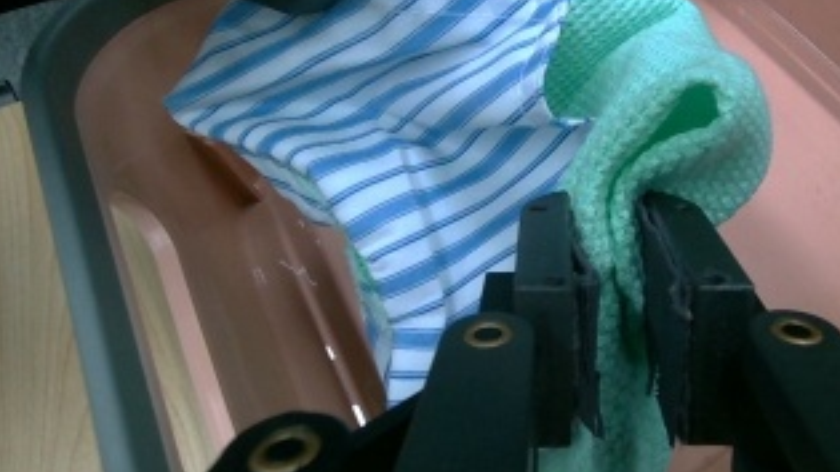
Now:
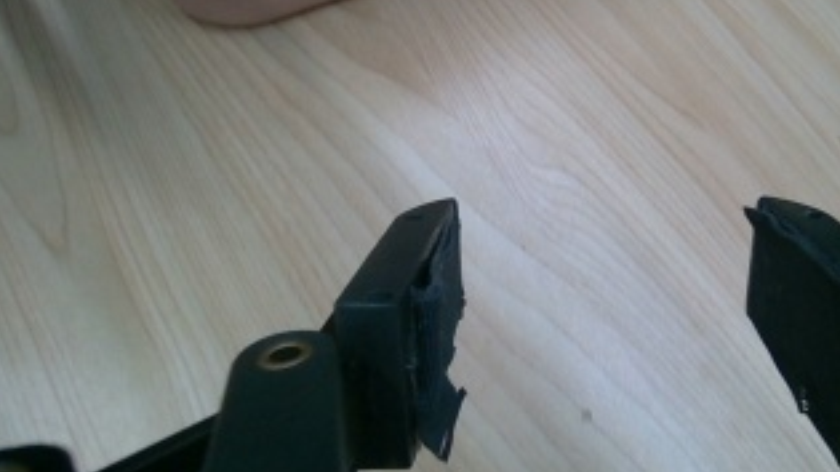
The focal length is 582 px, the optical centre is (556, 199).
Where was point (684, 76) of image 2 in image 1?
out of view
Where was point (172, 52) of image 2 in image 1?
out of view
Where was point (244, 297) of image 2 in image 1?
out of view
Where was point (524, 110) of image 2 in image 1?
out of view
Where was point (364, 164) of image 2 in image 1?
out of view
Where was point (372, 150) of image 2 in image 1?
out of view
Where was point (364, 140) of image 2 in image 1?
out of view
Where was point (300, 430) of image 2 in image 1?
on the gripper
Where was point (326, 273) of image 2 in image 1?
out of view
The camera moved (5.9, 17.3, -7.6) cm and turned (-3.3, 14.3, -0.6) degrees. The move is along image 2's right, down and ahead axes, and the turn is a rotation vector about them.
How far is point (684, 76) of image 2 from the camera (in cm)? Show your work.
Match in image 1: out of view, so can't triangulate
Estimated depth: about 27.4 cm
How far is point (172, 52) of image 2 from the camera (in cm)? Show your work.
Match in image 1: out of view, so can't triangulate
Estimated depth: about 21.8 cm
